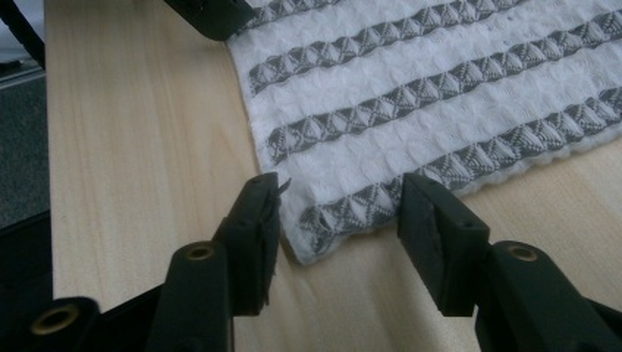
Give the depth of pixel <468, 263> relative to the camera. 6.7 centimeters
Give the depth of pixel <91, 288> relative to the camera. 11.0 centimeters
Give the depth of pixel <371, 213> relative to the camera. 9.5 centimeters
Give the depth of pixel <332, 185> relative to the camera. 9.8 centimeters
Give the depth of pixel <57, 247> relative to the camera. 11.4 centimeters
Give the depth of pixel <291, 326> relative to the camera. 10.6 centimeters
